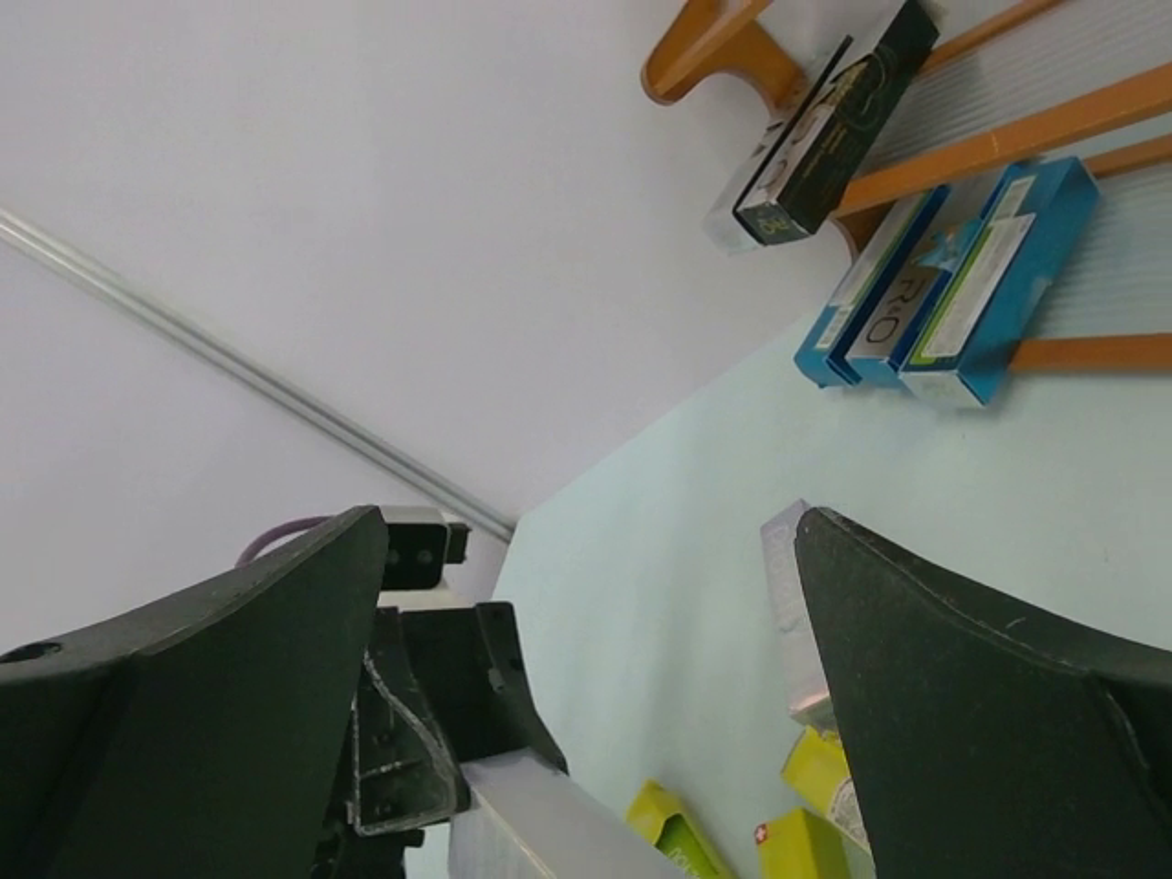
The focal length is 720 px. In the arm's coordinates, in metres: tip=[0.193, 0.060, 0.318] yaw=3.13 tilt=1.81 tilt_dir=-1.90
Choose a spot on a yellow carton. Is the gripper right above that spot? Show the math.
Yellow carton: at (799, 846)
Going straight down, the gripper lands: below the image
Offset right in the image ≈ -0.155 m
Offset up in the image ≈ 0.110 m
Image right, in the arm's axes = (cos(yaw), sin(yaw)) = (cos(3.13), sin(3.13)) = (-1.000, 0.012)
Image up, in the arm's axes = (-sin(yaw), cos(yaw)) = (-0.012, -1.000)
Move = offset right * image right + offset up * image up = -0.155 * (-1.000, 0.012) + 0.110 * (-0.012, -1.000) = (0.154, -0.112) m
New position = tip + move = (0.193, 0.060) + (0.154, -0.112) = (0.347, -0.052) m
Distance to move = sqrt(0.154^2 + (-0.112)^2) = 0.190 m
Lined up (within 0.02 m)? 0.190 >= 0.02, so no
